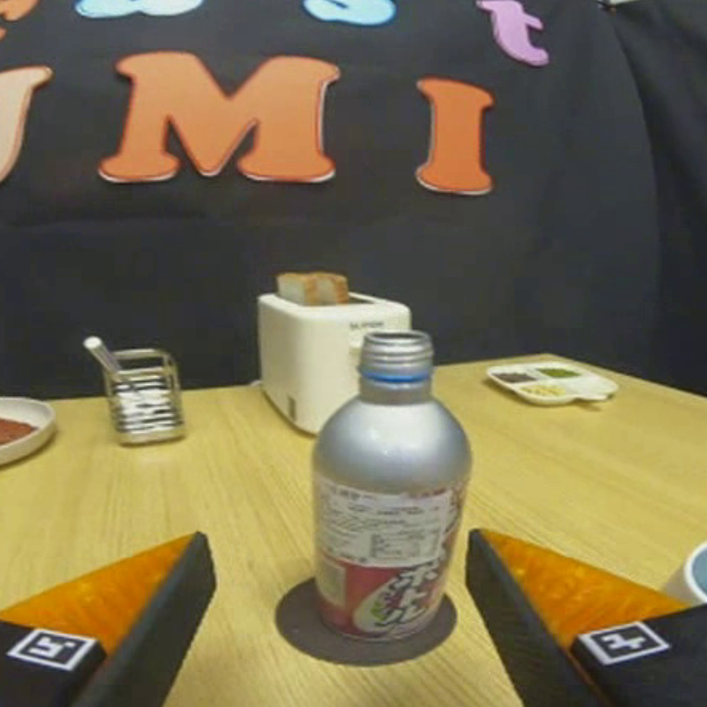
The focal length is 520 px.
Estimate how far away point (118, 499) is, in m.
0.380
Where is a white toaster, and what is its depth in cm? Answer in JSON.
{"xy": [319, 355], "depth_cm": 48.5}
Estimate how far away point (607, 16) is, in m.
0.709
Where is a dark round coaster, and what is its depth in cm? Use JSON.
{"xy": [374, 653], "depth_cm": 22.0}
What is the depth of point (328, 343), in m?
0.481
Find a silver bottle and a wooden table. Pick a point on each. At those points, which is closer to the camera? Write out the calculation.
Silver bottle: at (390, 491), depth: about 19.0 cm
Wooden table: at (249, 484), depth: about 41.6 cm
Comparison: 19.0 < 41.6
Closer: silver bottle
